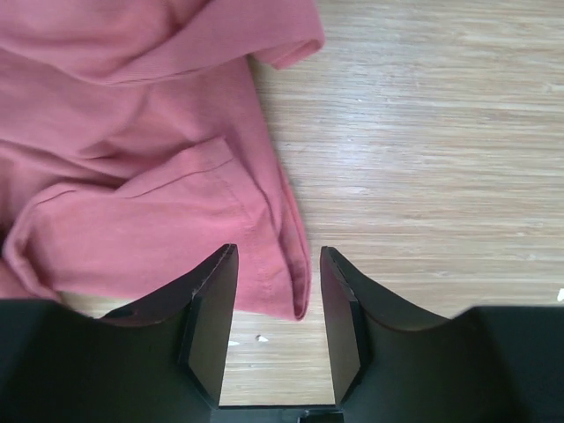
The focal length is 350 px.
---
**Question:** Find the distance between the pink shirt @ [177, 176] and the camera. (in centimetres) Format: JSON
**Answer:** {"estimate_cm": 18.3}

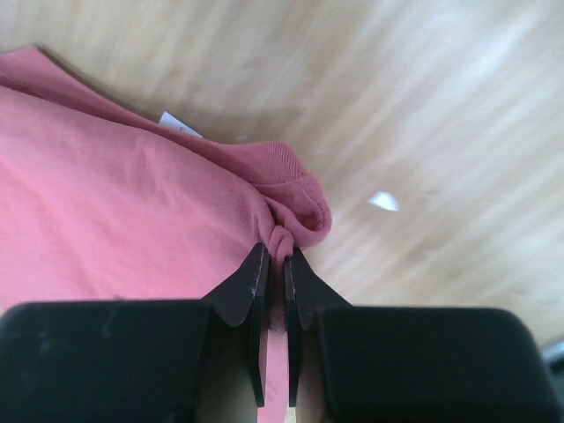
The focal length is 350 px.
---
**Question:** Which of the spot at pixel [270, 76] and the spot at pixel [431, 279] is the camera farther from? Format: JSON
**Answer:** {"estimate": "spot at pixel [431, 279]"}

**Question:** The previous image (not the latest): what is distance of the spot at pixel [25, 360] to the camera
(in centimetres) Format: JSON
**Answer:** {"estimate_cm": 3.3}

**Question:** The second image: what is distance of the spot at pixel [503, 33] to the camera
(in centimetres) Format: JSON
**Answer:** {"estimate_cm": 15.1}

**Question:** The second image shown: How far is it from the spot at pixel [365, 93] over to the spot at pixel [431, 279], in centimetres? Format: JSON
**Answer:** {"estimate_cm": 12.5}

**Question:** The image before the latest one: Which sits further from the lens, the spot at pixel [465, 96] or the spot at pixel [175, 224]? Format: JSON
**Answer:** {"estimate": "spot at pixel [175, 224]"}

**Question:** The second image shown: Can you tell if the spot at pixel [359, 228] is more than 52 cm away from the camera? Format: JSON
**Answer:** {"estimate": false}

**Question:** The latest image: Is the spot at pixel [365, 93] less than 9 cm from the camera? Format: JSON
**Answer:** {"estimate": false}

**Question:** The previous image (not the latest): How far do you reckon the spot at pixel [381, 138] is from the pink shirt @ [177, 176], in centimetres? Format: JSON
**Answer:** {"estimate_cm": 11.7}

